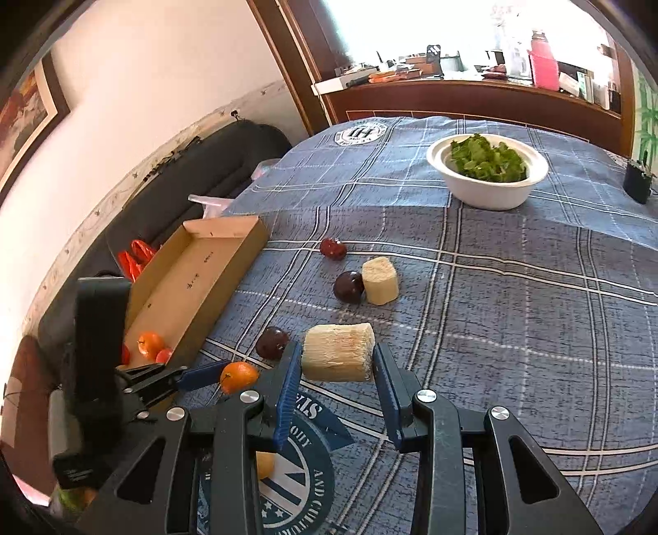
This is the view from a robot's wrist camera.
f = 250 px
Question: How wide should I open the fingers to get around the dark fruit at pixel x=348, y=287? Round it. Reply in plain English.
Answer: To grasp the dark fruit at pixel x=348, y=287, the gripper must open about 1 inch.

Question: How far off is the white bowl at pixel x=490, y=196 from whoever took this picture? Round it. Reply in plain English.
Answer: The depth of the white bowl at pixel x=490, y=196 is 8 inches.

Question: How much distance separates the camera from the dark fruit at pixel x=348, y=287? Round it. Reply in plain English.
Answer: The distance from the camera to the dark fruit at pixel x=348, y=287 is 8 inches.

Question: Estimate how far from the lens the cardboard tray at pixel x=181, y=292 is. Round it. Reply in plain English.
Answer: The camera sees the cardboard tray at pixel x=181, y=292 at a depth of 13 inches.

